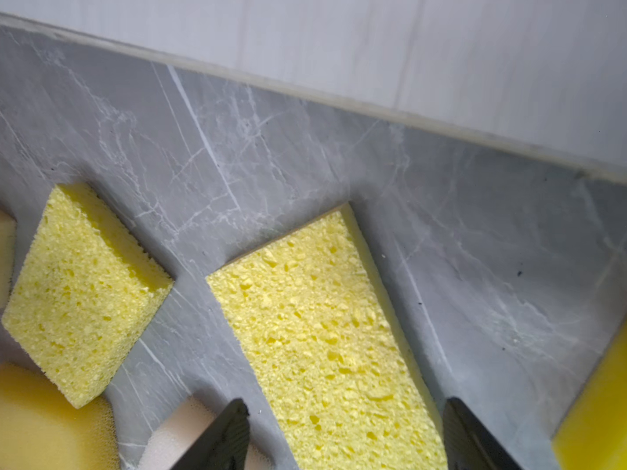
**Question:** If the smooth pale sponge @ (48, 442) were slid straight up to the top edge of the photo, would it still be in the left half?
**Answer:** yes

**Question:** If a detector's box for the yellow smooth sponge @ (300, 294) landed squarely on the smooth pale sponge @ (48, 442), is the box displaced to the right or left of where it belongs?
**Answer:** left

